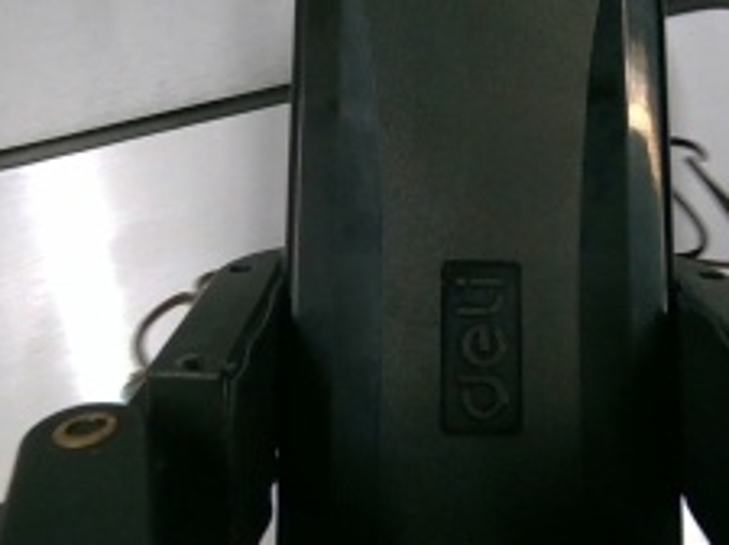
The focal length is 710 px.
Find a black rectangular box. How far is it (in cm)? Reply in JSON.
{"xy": [481, 264], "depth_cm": 7.9}
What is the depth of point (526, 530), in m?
0.077
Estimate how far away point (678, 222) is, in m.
0.123
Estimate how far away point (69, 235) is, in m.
0.118
